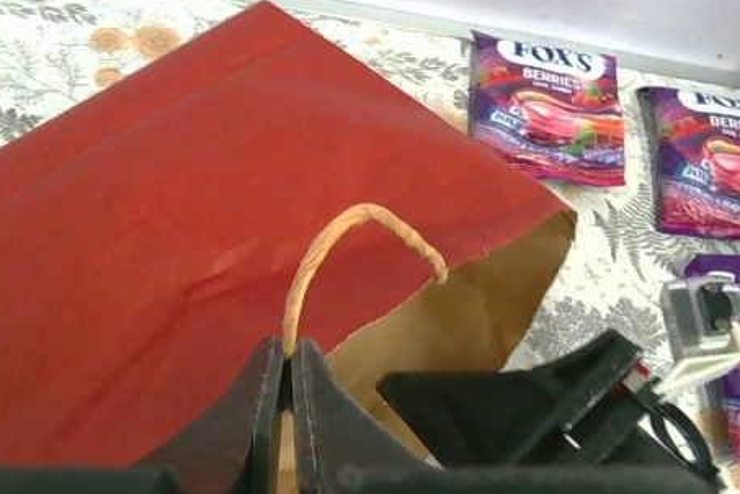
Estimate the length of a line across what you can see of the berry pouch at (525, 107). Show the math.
Actual span ≈ 12.9 cm
Edges: (472, 100), (622, 120)
Span in pixels = sqrt((622 - 472)^2 + (120 - 100)^2) = 151 px
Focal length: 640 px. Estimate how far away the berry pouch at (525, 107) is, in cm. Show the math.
Distance from the camera = focal length * actual span / span in pixels = 640 * 12.9 / 151 = 54.7 cm
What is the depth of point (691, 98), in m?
0.568
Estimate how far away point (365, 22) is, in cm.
58.6
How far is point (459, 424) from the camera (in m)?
0.302
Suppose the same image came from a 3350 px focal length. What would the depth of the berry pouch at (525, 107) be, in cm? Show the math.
Distance from the camera = focal length * actual span / span in pixels = 3350 * 12.9 / 151 = 286.2 cm
